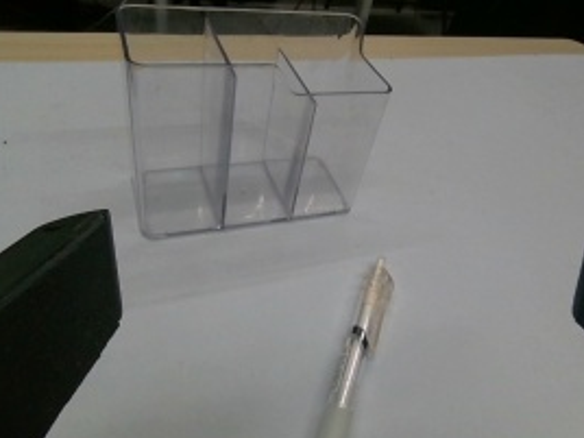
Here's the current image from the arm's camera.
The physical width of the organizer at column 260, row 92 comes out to 12.7cm.
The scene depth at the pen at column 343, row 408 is 20.9cm.
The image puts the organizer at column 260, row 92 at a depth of 22.6cm.
